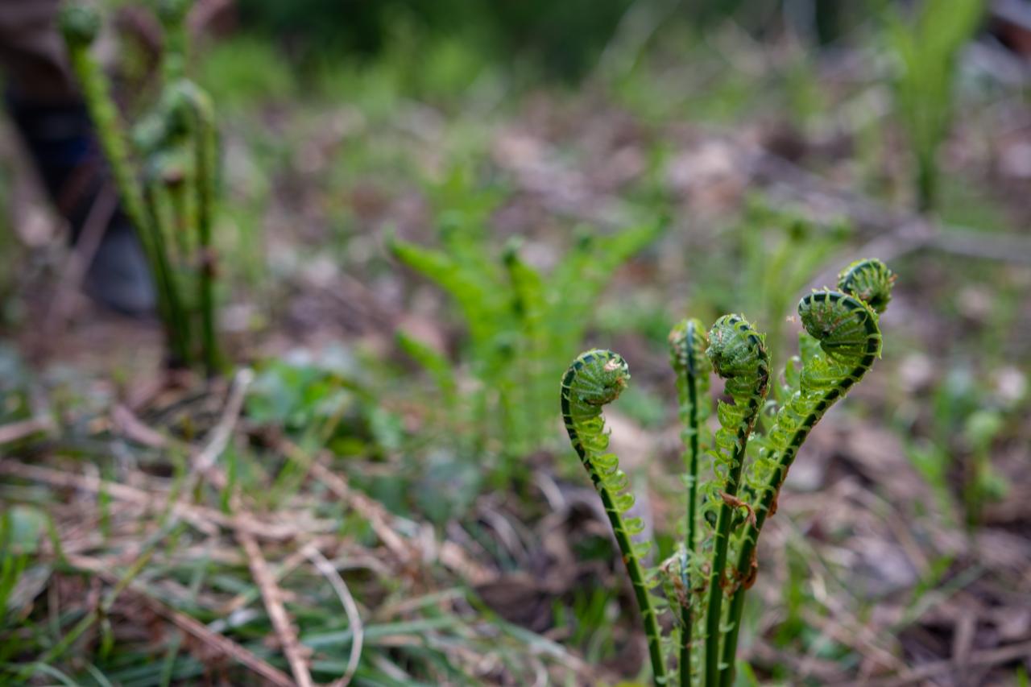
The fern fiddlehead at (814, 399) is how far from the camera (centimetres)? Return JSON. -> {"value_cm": 41.8}
